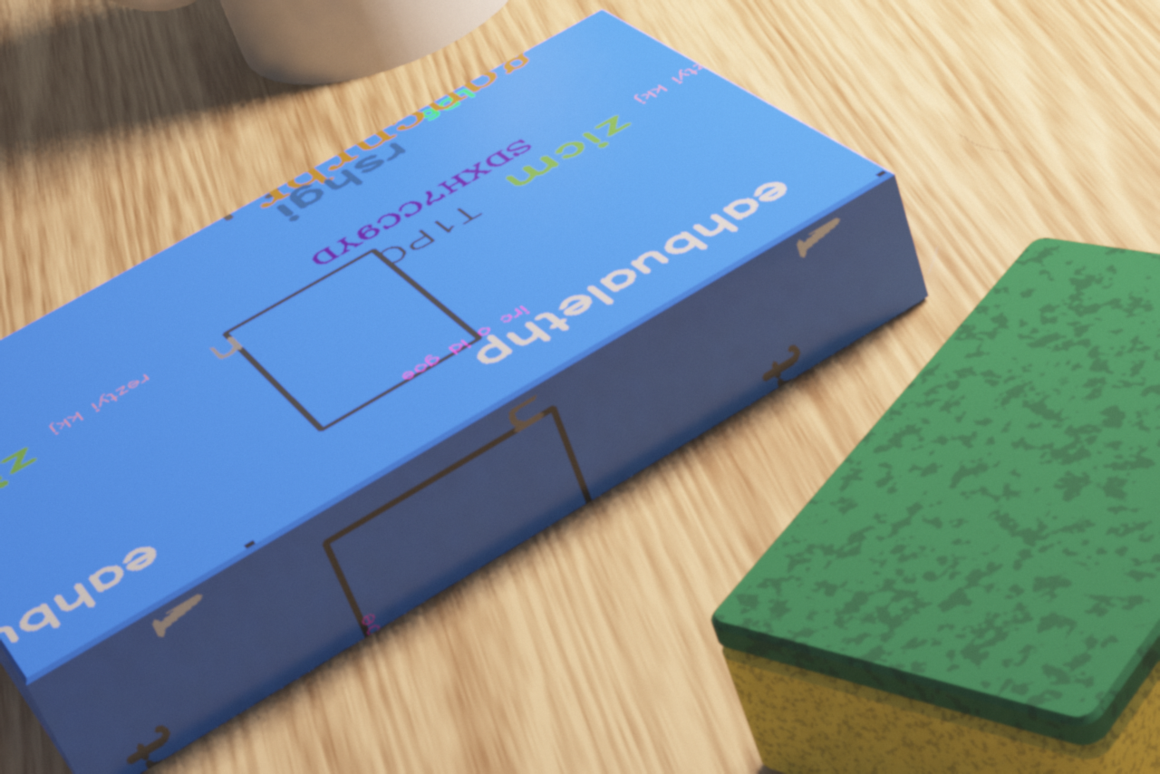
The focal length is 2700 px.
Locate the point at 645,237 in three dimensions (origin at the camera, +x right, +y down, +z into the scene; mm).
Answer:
(13, -31, 553)

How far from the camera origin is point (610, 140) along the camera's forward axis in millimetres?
589

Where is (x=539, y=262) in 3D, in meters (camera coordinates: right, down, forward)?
(-0.008, -0.026, 0.557)

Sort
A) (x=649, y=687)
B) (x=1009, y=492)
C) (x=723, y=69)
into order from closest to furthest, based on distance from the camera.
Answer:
(x=1009, y=492) < (x=649, y=687) < (x=723, y=69)

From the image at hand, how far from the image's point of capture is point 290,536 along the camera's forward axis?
0.509 metres

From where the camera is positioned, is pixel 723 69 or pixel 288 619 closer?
pixel 288 619

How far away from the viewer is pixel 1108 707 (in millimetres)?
403

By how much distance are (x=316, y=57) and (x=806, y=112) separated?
152 millimetres

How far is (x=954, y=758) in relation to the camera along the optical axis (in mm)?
425

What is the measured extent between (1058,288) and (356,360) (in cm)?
14.5

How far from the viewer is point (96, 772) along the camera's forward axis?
50.8cm

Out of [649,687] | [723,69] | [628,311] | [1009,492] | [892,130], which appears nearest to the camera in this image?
[1009,492]

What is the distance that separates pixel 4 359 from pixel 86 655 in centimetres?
11.5

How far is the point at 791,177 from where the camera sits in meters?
0.554

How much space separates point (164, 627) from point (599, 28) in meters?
0.201

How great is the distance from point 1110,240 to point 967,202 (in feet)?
0.128

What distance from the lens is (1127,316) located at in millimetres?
477

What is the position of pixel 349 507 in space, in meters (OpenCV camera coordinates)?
(-0.044, 0.023, 0.513)

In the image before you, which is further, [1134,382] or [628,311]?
[628,311]

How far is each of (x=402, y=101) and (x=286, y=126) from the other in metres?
0.033

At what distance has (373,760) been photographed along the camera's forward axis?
49.7 cm

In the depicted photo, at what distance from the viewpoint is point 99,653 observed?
1.635ft

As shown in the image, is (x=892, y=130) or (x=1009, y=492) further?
(x=892, y=130)
